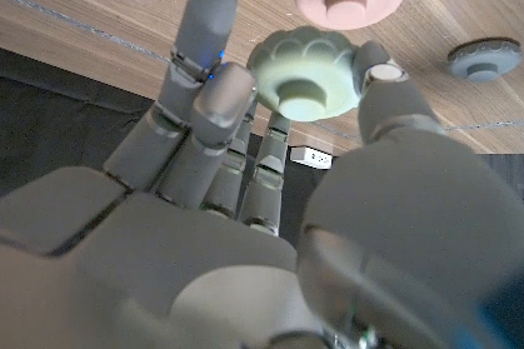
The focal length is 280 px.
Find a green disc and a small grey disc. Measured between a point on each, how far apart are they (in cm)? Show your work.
Green disc: at (305, 78), depth: about 12.7 cm
Small grey disc: at (485, 59), depth: about 29.2 cm
Gap across the image: about 23.3 cm
Depth gap = 29.2 - 12.7 = 16.5 cm
Distance = sqrt(gap across the image^2 + depth gap^2) = sqrt(23.3^2 + 16.5^2) = 28.6 cm
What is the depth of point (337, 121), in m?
0.62
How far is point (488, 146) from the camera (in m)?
0.62
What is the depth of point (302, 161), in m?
0.94
